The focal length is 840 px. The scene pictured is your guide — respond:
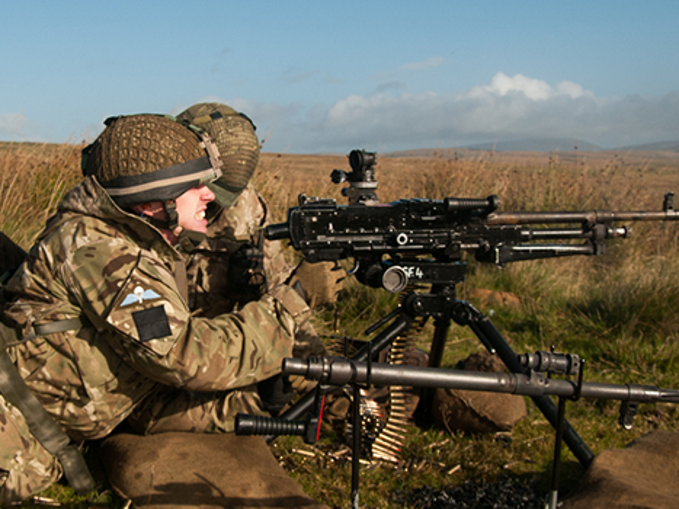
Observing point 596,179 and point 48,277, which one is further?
point 596,179

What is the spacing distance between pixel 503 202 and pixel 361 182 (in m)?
7.62

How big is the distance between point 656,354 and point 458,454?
101 inches

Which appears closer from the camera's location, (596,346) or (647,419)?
(647,419)

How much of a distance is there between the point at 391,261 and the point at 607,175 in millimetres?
9132

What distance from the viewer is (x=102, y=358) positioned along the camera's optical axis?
3805mm

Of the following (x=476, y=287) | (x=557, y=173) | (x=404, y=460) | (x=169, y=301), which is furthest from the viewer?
(x=557, y=173)

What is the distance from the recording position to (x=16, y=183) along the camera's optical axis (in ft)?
32.2

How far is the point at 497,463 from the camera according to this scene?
4.84 m

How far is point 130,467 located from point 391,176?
12502 millimetres

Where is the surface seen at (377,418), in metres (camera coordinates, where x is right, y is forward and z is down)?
(0.20, 4.79, 0.92)

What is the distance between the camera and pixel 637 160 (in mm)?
14172

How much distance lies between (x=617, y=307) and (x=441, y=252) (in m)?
3.74

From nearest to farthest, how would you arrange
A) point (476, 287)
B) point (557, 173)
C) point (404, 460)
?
point (404, 460) → point (476, 287) → point (557, 173)

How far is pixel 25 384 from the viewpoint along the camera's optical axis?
3713 millimetres

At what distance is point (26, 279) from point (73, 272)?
30cm

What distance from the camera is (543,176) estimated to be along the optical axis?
12.8m

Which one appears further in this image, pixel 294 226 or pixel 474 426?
pixel 474 426

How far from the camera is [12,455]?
12.0 feet

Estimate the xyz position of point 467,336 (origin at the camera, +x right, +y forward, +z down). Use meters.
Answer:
(1.05, 7.29, 0.69)

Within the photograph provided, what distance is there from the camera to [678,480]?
4.35m

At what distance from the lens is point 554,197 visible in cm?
1201

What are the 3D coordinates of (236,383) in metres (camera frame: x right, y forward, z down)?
(-0.48, 3.83, 0.59)
